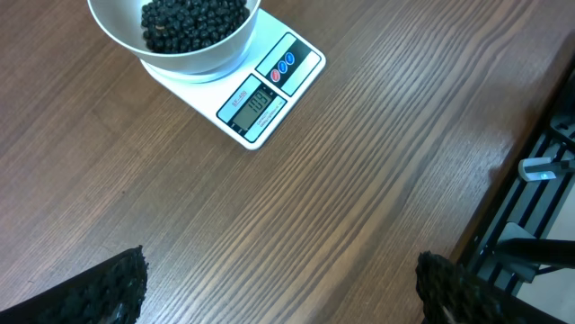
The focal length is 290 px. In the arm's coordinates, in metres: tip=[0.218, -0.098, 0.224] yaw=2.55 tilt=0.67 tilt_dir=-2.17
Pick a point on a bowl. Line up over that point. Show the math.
Bowl: at (117, 13)
Spot straight below the gripper: (286, 238)
Error right in the picture ≈ -0.177 m
Error up in the picture ≈ 0.224 m
Picture right, in the arm's axes = (cos(yaw), sin(yaw)) = (cos(2.55), sin(2.55)) = (-0.830, 0.558)
Picture up, in the arm's axes = (-sin(yaw), cos(yaw)) = (-0.558, -0.830)
Move = error right · picture right + error up · picture up = -0.177 · (-0.830, 0.558) + 0.224 · (-0.558, -0.830) = (0.022, -0.285) m
Target = tip + move = (0.218, -0.098) + (0.022, -0.285) = (0.240, -0.383) m
Length of the move = √(0.022² + (-0.285)²) = 0.286 m
Lined up to begin with (within 0.02 m)? 0.286 ≥ 0.02, so no
